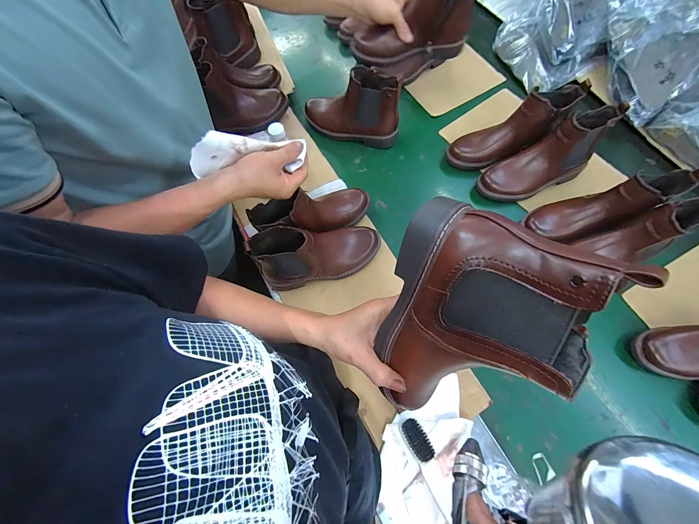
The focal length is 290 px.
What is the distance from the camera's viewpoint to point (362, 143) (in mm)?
745

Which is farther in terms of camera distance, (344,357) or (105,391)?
(344,357)

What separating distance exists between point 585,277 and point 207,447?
270 millimetres

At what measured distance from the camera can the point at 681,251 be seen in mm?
641

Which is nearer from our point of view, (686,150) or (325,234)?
(325,234)

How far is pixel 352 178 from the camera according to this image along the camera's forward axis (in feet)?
2.43

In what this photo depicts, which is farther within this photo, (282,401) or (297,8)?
(297,8)

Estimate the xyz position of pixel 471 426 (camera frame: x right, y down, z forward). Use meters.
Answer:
(0.200, 0.271, 0.485)

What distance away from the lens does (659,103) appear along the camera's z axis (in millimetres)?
668

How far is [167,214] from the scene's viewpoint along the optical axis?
38.8 cm

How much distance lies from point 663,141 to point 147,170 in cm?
105.3

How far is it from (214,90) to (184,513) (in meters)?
0.72

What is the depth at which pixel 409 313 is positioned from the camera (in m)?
0.29

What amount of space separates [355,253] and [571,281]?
410 millimetres

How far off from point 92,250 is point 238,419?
0.17 m

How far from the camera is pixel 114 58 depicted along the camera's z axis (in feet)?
1.09

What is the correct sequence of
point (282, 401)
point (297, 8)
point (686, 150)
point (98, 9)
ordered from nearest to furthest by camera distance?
1. point (282, 401)
2. point (98, 9)
3. point (297, 8)
4. point (686, 150)

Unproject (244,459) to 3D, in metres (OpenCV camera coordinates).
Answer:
(-0.070, 0.133, 0.197)

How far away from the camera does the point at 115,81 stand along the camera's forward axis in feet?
1.10

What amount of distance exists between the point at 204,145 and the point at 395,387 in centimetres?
38.7

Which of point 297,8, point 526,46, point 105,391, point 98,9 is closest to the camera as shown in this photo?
point 105,391

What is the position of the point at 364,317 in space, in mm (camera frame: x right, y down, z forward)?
(17, 62, 330)

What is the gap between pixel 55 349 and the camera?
0.542 ft
